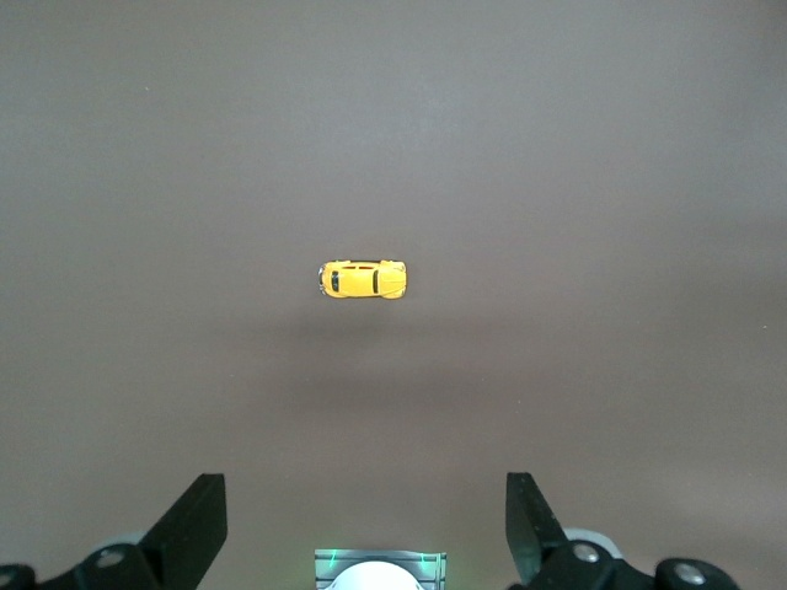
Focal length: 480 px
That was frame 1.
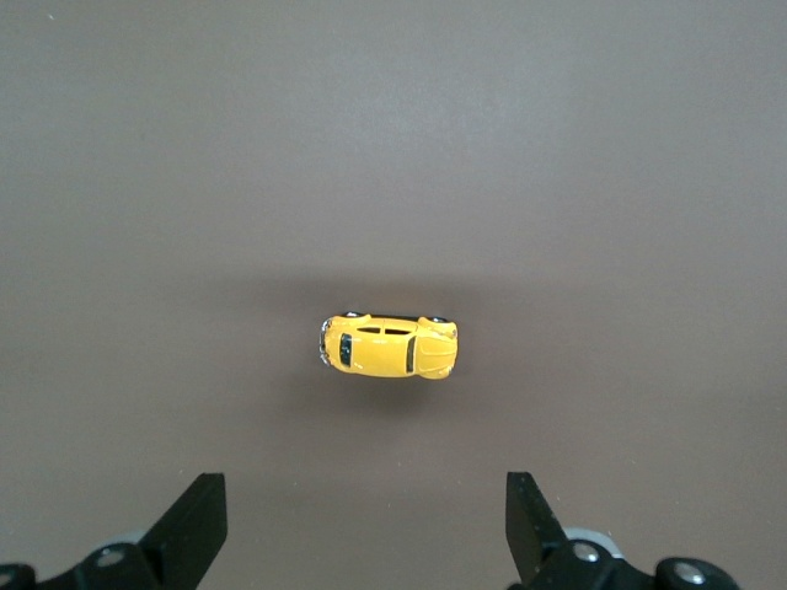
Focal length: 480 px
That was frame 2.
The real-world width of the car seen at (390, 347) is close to 1.8 in.
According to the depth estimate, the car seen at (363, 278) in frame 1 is 22.9 in from the camera.
